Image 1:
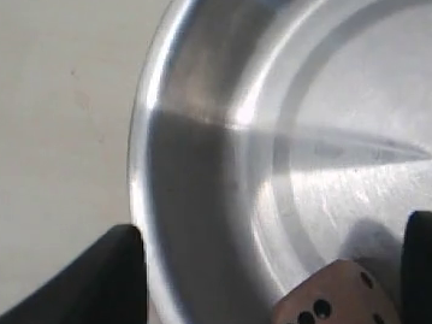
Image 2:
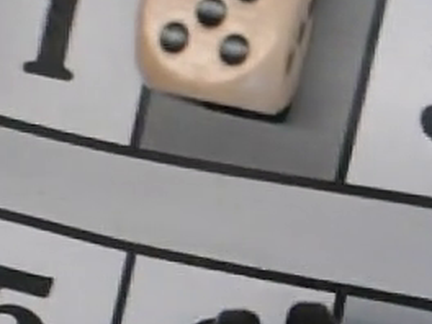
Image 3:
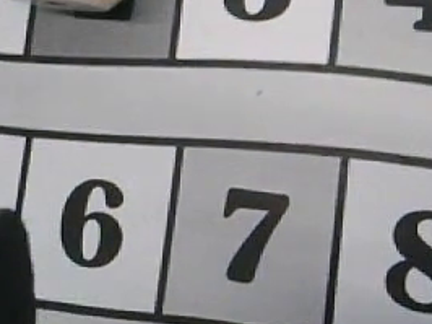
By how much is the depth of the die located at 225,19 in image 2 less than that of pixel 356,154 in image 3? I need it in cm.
5.1cm

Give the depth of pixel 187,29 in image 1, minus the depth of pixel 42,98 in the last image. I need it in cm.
-5.2cm

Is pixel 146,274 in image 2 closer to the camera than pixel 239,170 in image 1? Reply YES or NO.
YES

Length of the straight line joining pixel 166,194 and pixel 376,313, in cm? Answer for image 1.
7.4cm

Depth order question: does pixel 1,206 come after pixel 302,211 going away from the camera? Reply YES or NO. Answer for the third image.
YES

